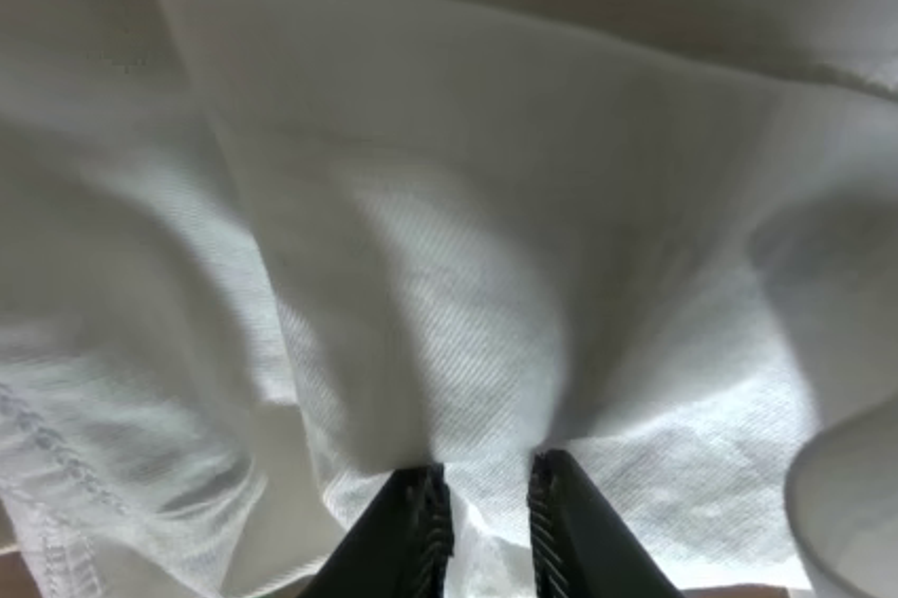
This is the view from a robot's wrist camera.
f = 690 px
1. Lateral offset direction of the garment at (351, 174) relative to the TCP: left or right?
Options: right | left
left
